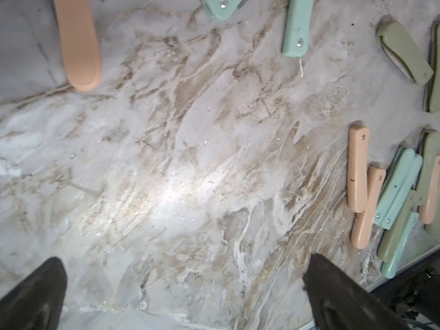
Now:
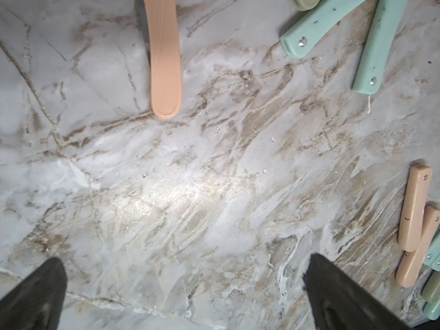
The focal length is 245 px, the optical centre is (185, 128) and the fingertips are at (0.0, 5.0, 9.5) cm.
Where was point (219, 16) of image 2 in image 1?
out of view
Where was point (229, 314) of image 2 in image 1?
[188, 300]
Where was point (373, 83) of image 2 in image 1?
[300, 45]
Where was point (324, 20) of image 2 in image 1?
out of view
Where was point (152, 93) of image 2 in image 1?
[65, 63]
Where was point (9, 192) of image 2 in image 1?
out of view
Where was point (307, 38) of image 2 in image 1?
[227, 0]
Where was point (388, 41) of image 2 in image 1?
[309, 1]
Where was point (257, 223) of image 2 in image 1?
[205, 199]
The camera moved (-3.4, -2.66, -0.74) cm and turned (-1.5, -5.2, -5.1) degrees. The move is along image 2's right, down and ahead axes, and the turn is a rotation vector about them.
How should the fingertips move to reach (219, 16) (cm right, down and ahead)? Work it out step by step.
Match in image 1: out of view, so can't triangulate
Depth by eye ~ 16.9 cm
Right of the camera ~ 2.4 cm
Down from the camera ~ -7.2 cm
Offset = (right, down, depth) - fingertips = (2.4, -7.2, 16.9) - (0.0, 5.0, 9.5) = (2.4, -12.2, 7.4) cm
If I closed now, would that point be between the fingertips? no
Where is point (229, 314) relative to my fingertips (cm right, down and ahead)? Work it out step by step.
Match in image 1: (188, 300)
Lens distortion: small
Corrected for the turn = (188, 300) rotated by (1.5, 5.2, 5.1) degrees = (195, 292)
Parallax in x = 195 - 229 = -34 px
Pixels from centre = 195 - 185 = 10 px
Depth = (focal length * move right - pixels from centre * move ahead) / parallax = (245 * (-3.4) - 10 * (-0.74)) / (-34) = (-833 - (-7.4)) / (-34) = -825.6 / (-34) = 24.3 cm
Right of the camera ~ 4.4 cm
Down from the camera ~ 17.2 cm
Offset = (right, down, depth) - fingertips = (4.4, 17.2, 24.3) - (0.0, 5.0, 9.5) = (4.4, 12.2, 14.8) cm
If I closed now, would that point be between the fingertips? no
